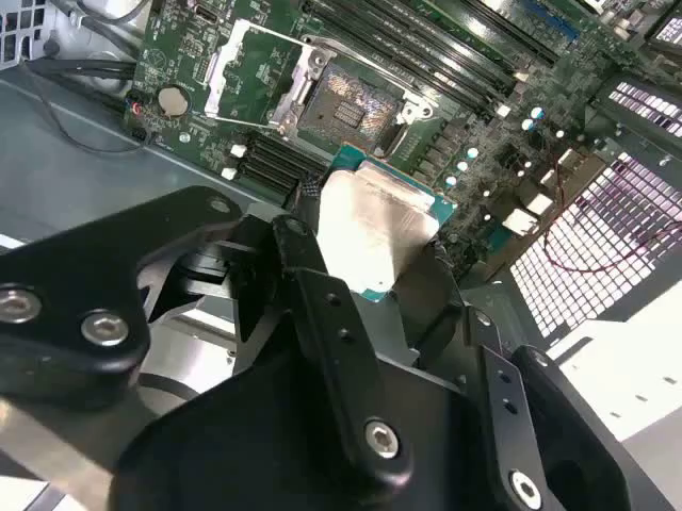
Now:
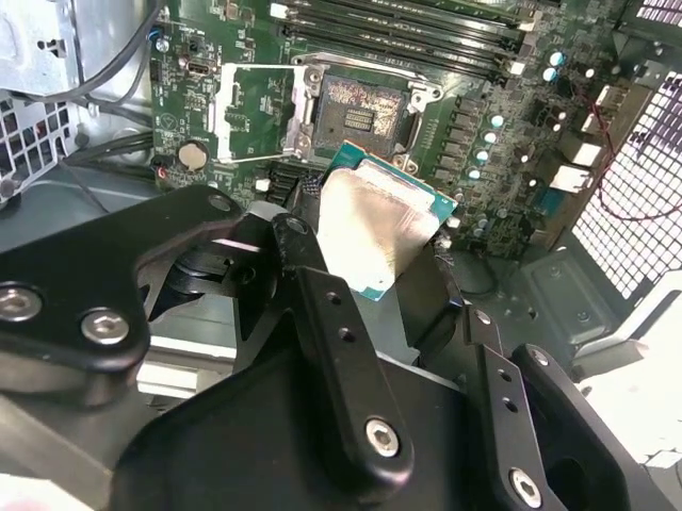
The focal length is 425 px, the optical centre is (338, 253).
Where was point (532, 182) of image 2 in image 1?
[486, 216]
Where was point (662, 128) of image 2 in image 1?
[606, 197]
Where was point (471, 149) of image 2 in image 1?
[442, 172]
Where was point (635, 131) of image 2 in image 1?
[583, 195]
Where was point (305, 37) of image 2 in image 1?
[321, 20]
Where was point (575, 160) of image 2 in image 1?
[529, 206]
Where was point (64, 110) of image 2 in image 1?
[41, 9]
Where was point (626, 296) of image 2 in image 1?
[544, 335]
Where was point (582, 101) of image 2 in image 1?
[546, 156]
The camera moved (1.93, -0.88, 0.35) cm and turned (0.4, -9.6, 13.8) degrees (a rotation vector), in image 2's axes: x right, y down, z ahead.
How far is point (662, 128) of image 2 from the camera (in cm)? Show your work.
Same point in image 1: (606, 197)
Lens distortion: small
Corrected for the turn = (606, 197) rotated by (-0.4, 9.6, -13.8) degrees = (692, 113)
Shift in x = 692 - 662 = 30 px
Pixels from centre = 692 - 338 = 354 px
Depth = (focal length * move right - pixels from centre * move ahead) / shift = (425 * 1.93 - 354 * 0.35) / 30 = (820.25 - 123.9) / 30 = 696.35 / 30 = 23.2 cm
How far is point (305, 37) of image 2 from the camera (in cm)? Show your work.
Same point in image 1: (321, 20)
Lens distortion: small
Corrected for the turn = (321, 20) rotated by (-0.4, 9.6, -13.8) degrees = (337, 27)
Shift in x = 337 - 305 = 32 px
Pixels from centre = 337 - 338 = -1 px
Depth = (focal length * move right - pixels from centre * move ahead) / shift = (425 * 1.93 - (-1) * 0.35) / 32 = (820.25 - (-0.35)) / 32 = 820.6 / 32 = 25.6 cm
